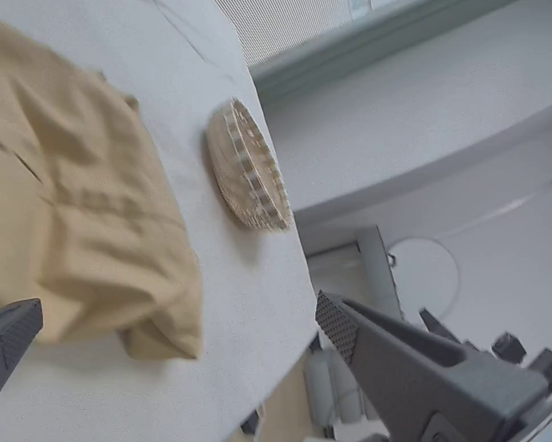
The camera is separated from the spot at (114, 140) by 18.8 centimetres.
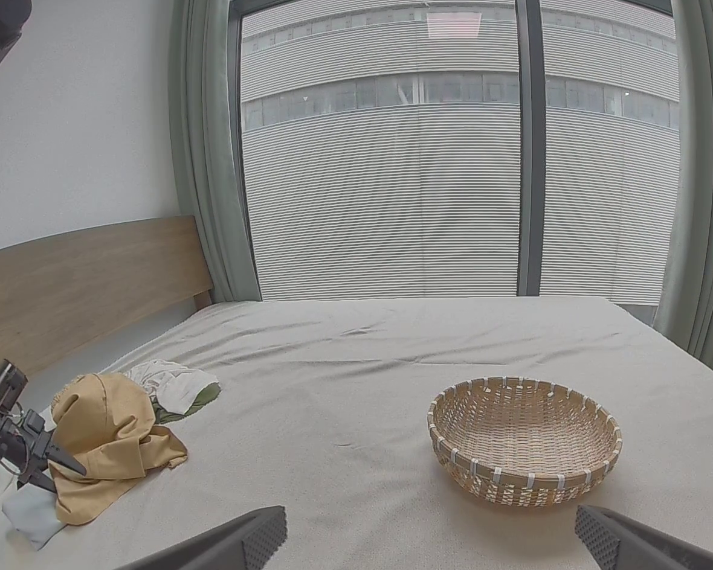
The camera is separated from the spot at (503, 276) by 140.6 centimetres.
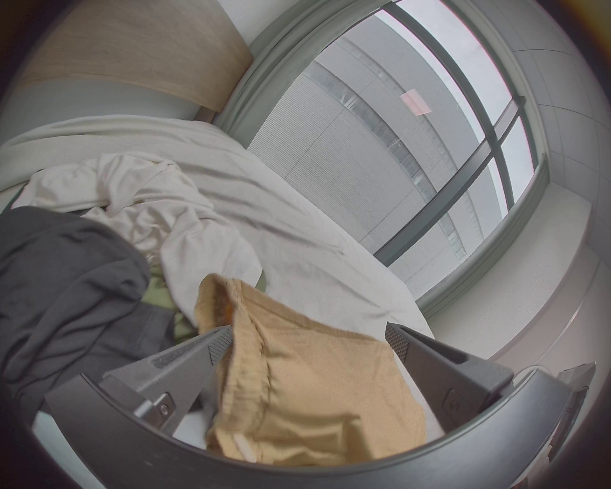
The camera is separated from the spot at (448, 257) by 131.7 centimetres.
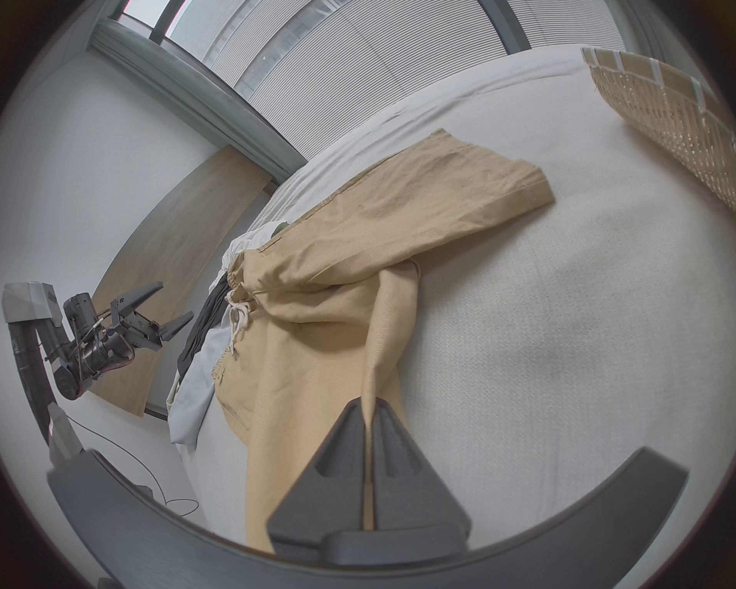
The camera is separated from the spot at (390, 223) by 16.1 centimetres.
